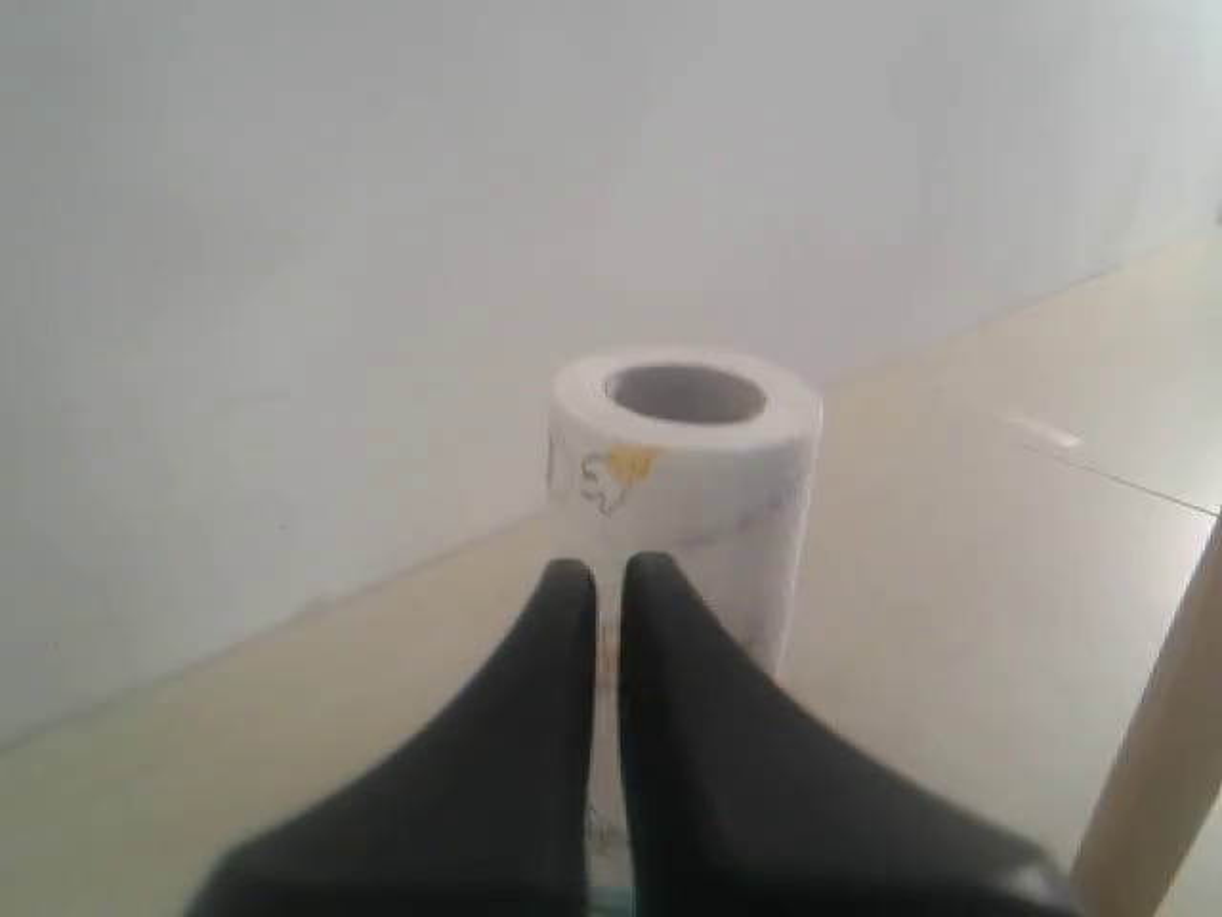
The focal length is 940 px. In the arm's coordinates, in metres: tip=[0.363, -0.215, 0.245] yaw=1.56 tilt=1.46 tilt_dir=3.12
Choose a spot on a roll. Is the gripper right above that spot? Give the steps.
Roll: pixel (716, 461)
Where the gripper would land: below the image
Error right in the image ≈ 0.029 m
Error up in the image ≈ 0.119 m
Image right, in the arm's axes = (cos(yaw), sin(yaw)) = (cos(1.56), sin(1.56)) = (0.011, 1.000)
Image up, in the arm's axes = (-sin(yaw), cos(yaw)) = (-1.000, 0.011)
Move = error right * image right + error up * image up = 0.029 * (0.011, 1.000) + 0.119 * (-1.000, 0.011) = (-0.119, 0.030) m
Target = tip + move = (0.363, -0.215) + (-0.119, 0.030) = (0.244, -0.185) m
Distance to move = sqrt((-0.119)^2 + 0.030^2) = 0.123 m
Lined up (within 0.02 m)? 0.123 >= 0.02, so no
